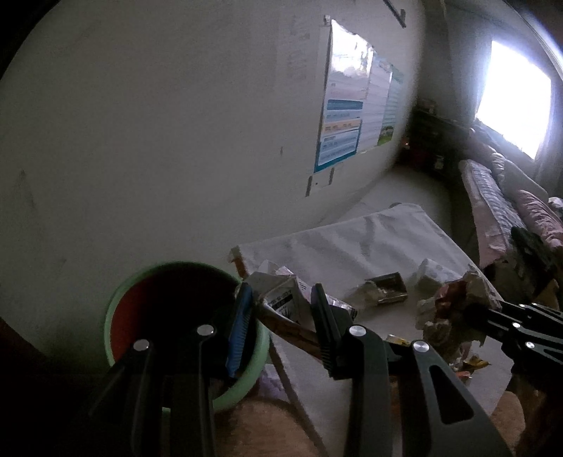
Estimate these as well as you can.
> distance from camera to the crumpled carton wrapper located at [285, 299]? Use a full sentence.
In camera coordinates, the crumpled carton wrapper located at [285, 299] has a depth of 104 millimetres.
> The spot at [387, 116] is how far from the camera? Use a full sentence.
The depth of the spot at [387, 116] is 1165 millimetres.
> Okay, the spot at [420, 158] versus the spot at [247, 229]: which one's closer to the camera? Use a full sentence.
In this photo, of the spot at [420, 158] and the spot at [247, 229], the one closer to the camera is the spot at [247, 229].
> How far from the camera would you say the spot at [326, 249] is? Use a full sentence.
Relative to the camera, the spot at [326, 249] sits at a depth of 408 millimetres.
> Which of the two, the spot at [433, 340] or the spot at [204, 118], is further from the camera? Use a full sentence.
Ranking the spot at [433, 340] and the spot at [204, 118] by depth, the farther comes out as the spot at [204, 118].
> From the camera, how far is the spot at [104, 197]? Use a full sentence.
The photo places the spot at [104, 197] at a depth of 273 millimetres.
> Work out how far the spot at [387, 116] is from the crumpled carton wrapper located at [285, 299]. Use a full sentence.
The distance of the spot at [387, 116] from the crumpled carton wrapper located at [285, 299] is about 1534 millimetres.
